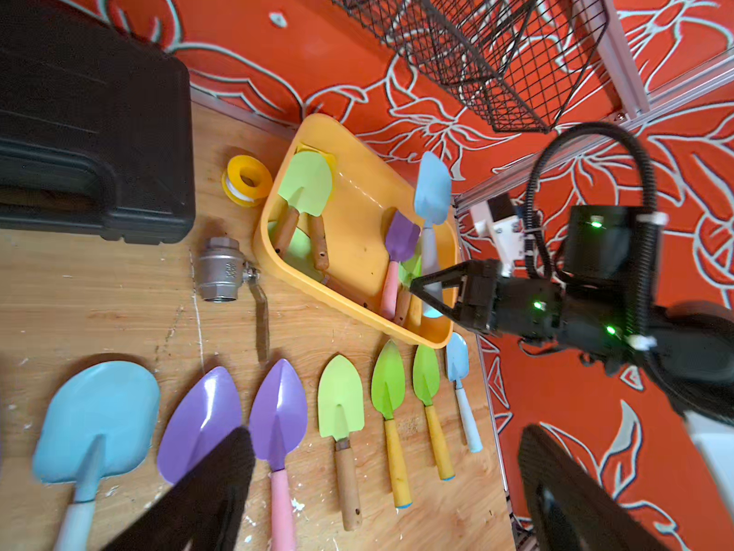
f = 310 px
Q: At what distance from the camera does the purple shovel at x=205, y=418 appear? In mm, please.
A: 317 millimetres or so.
Q: Would you say the purple shovel at x=205, y=418 is left or right of the gripper?
A: Left for the purple shovel at x=205, y=418.
